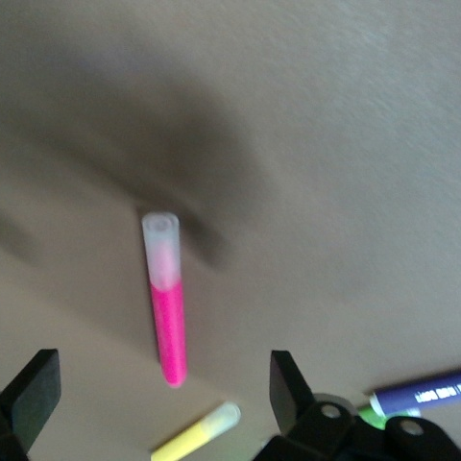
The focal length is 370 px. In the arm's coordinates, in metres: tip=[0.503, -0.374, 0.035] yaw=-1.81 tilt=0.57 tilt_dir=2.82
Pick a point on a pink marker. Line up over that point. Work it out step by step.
Pink marker: pixel (167, 307)
Spot straight below the gripper: (171, 310)
Offset right in the picture ≈ -0.002 m
Offset up in the picture ≈ 0.001 m
Picture right, in the arm's axes = (cos(yaw), sin(yaw)) = (cos(-1.81), sin(-1.81)) = (-0.237, -0.972)
Picture up, in the arm's axes = (-sin(yaw), cos(yaw)) = (0.972, -0.237)
Move = offset right × picture right + offset up × picture up = -0.002 × (-0.237, -0.972) + 0.001 × (0.972, -0.237) = (0.001, 0.002) m
Goal = tip + move = (0.503, -0.374) + (0.001, 0.002) = (0.504, -0.372) m
Length of the move = √(0.001² + 0.002²) = 0.002 m
Lined up to begin with (within 0.02 m)? 0.002 < 0.02, so yes
